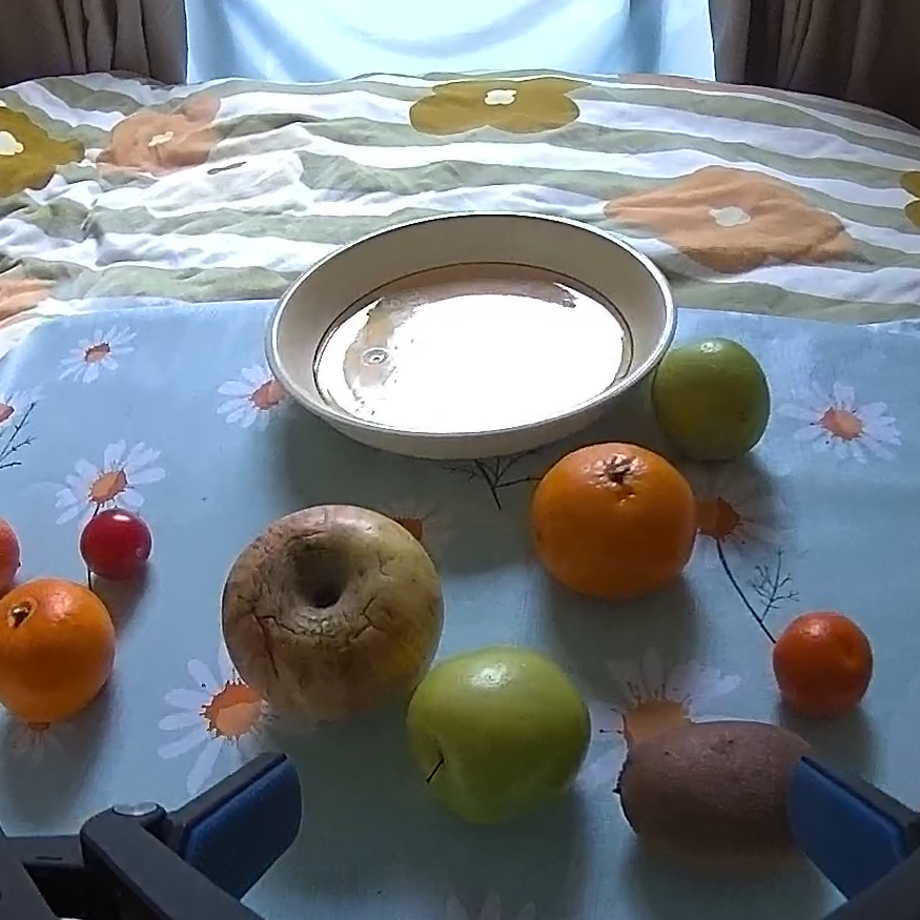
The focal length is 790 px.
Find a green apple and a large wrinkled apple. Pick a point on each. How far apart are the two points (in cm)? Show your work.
Green apple: at (498, 735), depth: about 22.0 cm
Large wrinkled apple: at (332, 614), depth: about 23.3 cm
Offset across the image: about 6.1 cm
Depth offset = 23.3 - 22.0 = 1.3 cm
Straight-line distance = sqrt(offset across the image^2 + depth offset^2) = sqrt(6.1^2 + 1.3^2) = 6.2 cm
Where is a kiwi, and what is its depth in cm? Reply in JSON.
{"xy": [714, 793], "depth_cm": 22.0}
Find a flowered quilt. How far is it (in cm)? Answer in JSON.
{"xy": [320, 151], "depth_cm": 97.3}
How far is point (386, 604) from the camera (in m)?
0.24
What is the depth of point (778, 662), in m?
0.26
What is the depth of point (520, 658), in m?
0.23
